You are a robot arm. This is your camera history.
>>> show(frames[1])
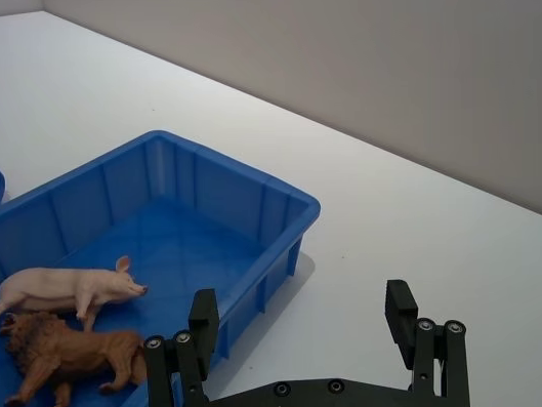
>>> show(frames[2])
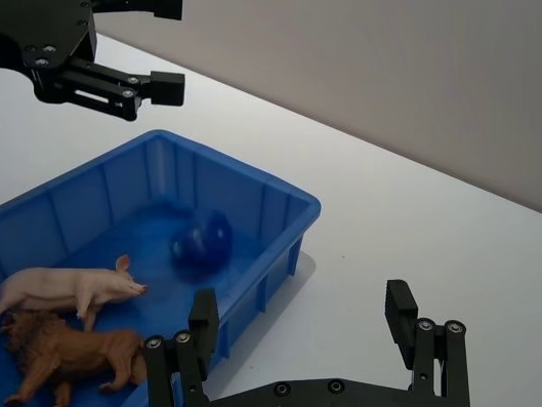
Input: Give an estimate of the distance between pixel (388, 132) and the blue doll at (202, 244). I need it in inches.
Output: 13.5 inches.
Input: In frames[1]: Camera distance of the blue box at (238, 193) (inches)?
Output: 13.9 inches.
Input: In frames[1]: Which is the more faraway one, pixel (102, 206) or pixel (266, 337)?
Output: Pixel (102, 206).
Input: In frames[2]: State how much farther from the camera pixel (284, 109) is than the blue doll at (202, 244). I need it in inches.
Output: 10.7 inches.
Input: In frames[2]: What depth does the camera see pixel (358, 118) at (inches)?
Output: 22.4 inches.
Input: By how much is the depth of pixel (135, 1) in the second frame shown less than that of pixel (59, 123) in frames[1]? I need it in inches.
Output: 9.3 inches.
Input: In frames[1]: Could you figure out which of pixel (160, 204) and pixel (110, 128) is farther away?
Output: Pixel (110, 128).
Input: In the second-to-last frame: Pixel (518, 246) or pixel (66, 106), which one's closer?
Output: Pixel (518, 246).
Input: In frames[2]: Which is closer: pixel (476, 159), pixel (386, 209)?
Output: Pixel (386, 209).
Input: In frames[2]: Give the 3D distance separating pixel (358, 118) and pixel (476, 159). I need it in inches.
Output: 6.7 inches.
